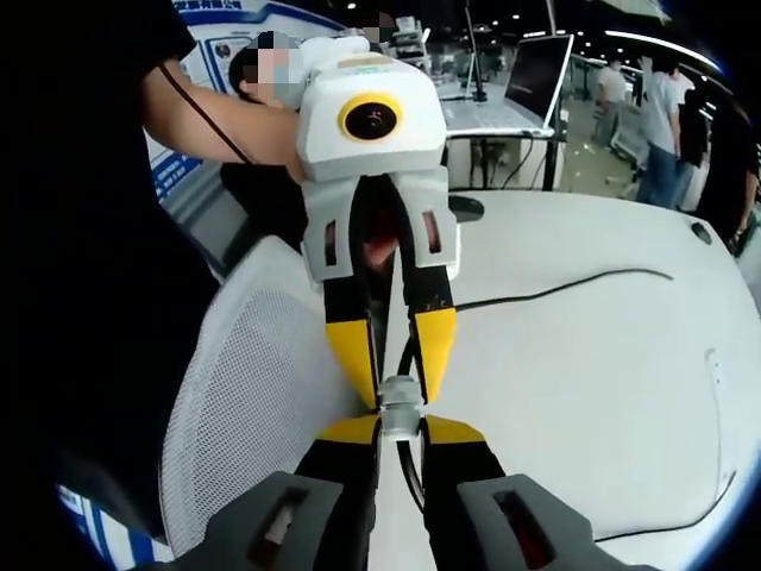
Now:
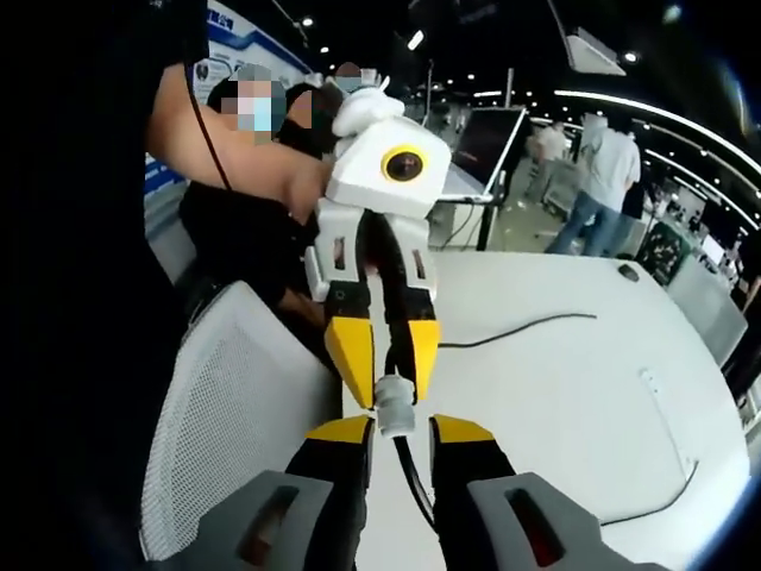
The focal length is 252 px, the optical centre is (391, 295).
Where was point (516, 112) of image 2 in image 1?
[564, 39]
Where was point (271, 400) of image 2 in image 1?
[306, 357]
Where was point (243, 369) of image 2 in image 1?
[274, 328]
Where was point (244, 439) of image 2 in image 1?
[274, 398]
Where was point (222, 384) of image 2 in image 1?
[252, 345]
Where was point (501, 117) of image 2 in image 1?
[549, 46]
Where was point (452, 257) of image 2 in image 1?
[510, 197]
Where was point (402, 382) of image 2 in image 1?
moved
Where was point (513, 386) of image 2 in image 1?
[569, 353]
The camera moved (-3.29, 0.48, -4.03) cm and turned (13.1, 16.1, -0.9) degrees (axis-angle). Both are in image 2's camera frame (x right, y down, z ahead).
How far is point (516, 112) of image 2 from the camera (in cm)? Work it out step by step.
Same point in image 1: (564, 39)
Lens distortion: too large to triangulate
Depth ≈ 39.9 cm
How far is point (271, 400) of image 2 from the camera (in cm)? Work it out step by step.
Same point in image 1: (306, 357)
Lens distortion: too large to triangulate
Depth ≈ 26.9 cm
